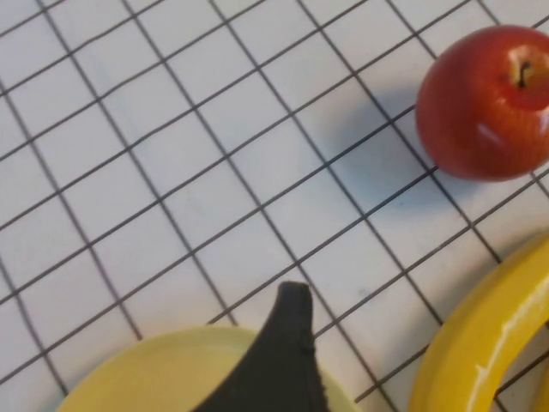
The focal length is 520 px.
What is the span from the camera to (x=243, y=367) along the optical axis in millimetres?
82

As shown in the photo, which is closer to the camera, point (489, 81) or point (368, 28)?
point (489, 81)

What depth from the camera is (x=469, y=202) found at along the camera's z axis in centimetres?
31.0

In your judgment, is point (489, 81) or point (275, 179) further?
point (275, 179)

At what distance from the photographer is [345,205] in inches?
12.35

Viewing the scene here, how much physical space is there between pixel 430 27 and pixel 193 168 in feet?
0.590

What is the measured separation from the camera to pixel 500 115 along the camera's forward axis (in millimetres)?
244

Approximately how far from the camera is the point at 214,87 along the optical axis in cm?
33.9

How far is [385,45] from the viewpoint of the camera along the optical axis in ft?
1.115

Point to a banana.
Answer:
(480, 336)

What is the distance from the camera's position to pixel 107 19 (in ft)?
1.169

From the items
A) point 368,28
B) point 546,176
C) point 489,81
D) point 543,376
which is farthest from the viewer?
point 368,28

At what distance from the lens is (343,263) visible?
0.999ft

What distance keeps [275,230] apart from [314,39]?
0.436ft

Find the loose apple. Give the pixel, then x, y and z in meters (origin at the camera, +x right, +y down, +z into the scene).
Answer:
(485, 103), at (0.101, -0.051, 0.245)

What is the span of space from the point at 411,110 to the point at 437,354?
0.494ft

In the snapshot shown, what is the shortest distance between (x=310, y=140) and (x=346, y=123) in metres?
0.025

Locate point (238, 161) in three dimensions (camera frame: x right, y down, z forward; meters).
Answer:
(-0.021, -0.032, 0.325)

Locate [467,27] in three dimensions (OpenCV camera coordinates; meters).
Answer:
(0.127, -0.120, 0.340)
